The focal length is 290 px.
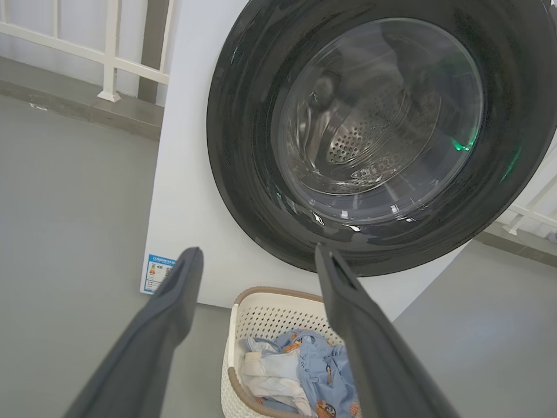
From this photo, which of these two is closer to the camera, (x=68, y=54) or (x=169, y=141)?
(x=169, y=141)

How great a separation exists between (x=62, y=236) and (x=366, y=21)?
0.702 metres

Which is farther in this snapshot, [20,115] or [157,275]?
[20,115]

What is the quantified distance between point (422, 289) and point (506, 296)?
807 mm

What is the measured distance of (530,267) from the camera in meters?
1.488

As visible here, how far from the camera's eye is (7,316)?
0.448 meters

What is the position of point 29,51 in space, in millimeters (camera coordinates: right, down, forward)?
(-968, -612, 1030)

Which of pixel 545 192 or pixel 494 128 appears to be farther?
pixel 545 192

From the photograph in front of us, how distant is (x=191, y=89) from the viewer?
35.7 cm

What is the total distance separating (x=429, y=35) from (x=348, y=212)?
0.281 metres

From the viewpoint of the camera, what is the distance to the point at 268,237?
18.21 inches

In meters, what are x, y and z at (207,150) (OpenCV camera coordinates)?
(-0.100, -0.083, 0.400)

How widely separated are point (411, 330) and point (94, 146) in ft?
3.688

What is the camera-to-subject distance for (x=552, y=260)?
157.8 cm

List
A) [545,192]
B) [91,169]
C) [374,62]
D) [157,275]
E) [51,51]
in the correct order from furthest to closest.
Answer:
[545,192]
[51,51]
[91,169]
[157,275]
[374,62]

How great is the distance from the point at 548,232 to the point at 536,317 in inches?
32.59

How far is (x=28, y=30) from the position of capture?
36.29 inches

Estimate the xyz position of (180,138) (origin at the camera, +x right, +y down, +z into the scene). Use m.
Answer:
(-0.135, -0.097, 0.391)

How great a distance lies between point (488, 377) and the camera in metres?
0.759

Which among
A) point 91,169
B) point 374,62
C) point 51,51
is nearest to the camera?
point 374,62

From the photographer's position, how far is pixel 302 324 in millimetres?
599

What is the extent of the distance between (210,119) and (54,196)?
59.0 cm

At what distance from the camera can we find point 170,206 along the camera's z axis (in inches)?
17.68
